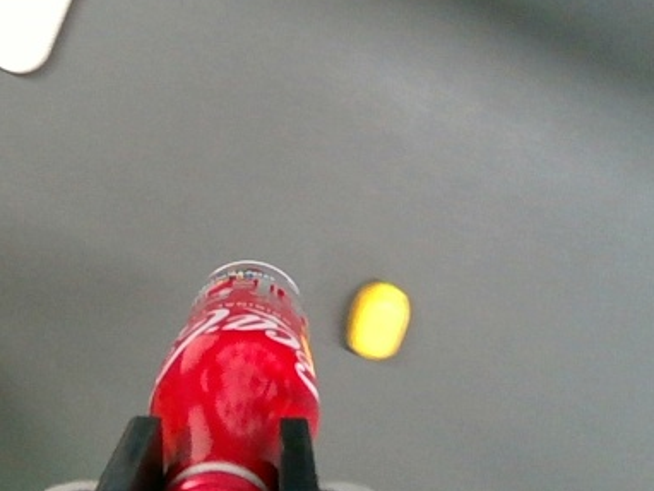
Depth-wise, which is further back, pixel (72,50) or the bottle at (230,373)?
pixel (72,50)

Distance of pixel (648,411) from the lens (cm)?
~76cm

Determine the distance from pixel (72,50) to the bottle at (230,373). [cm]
~58cm

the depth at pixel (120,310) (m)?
~0.69m

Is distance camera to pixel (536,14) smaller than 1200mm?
yes

